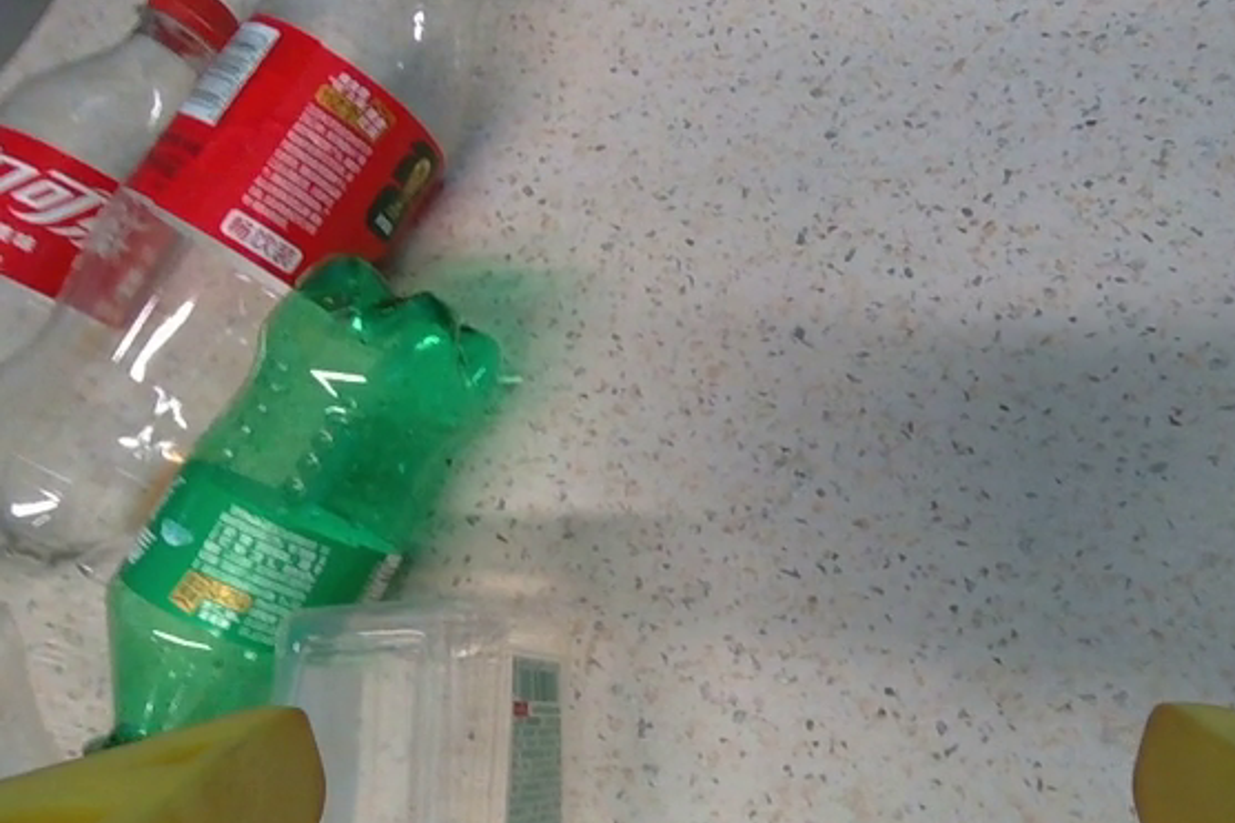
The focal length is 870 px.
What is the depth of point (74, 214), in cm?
28.6
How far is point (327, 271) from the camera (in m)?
0.230
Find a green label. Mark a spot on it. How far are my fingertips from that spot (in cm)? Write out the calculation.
Where the fingertips would meet: at (725, 753), depth ~ 9.3 cm
Green label: at (209, 560), depth ~ 20.6 cm
Ahead = object depth - fingertip depth = 20.6 - 9.3 = 11.3 cm
Right of the fingertips ~ -12.2 cm
Down from the fingertips ~ -0.4 cm
Straight-line distance = sqrt(ahead**2 + right**2 + down**2) = sqrt(11.3**2 + (-12.2)**2 + (-0.4)**2) = 16.6 cm
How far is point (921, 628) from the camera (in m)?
0.213
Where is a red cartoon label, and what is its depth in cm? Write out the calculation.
Location: (289, 156)
Edges: (236, 250), (360, 74)
Apparent size = sqrt((360 - 236)**2 + (250 - 74)**2) = 215 px
Actual size ~ 6.2 cm
Depth = focal length * actual size / apparent size = 870 * 6.2 / 215 = 25.1 cm
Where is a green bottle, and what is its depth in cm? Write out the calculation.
Location: (298, 504)
Edges: (180, 470), (382, 591)
Apparent size = sqrt((382 - 180)**2 + (591 - 470)**2) = 235 px
Actual size ~ 5.8 cm
Depth = focal length * actual size / apparent size = 870 * 5.8 / 235 = 21.5 cm
